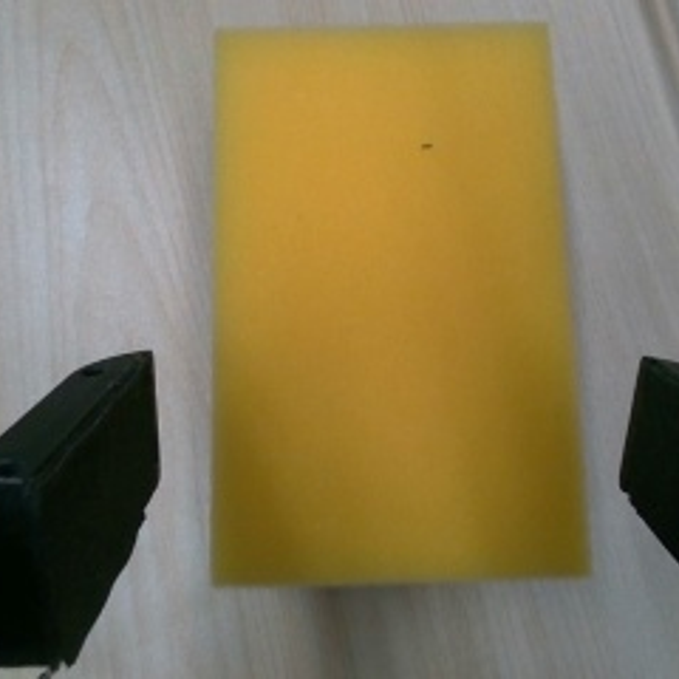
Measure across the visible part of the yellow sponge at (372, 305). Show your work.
Actual size ≈ 6.8 cm
Edge pixels: (216, 309), (566, 302)
Size in pixels = √((566 - 216)² + (309 - 302)²) = 350 px
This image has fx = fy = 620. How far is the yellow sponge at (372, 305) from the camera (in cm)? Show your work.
Distance from the camera = focal length · actual size / size in pixels = 620 · 6.8 / 350 = 12.0 cm
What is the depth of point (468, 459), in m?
0.115
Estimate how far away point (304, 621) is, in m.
0.145
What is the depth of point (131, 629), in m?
0.145
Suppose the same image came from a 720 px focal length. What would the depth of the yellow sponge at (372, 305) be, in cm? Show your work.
Distance from the camera = focal length · actual size / size in pixels = 720 · 6.8 / 350 = 14.0 cm
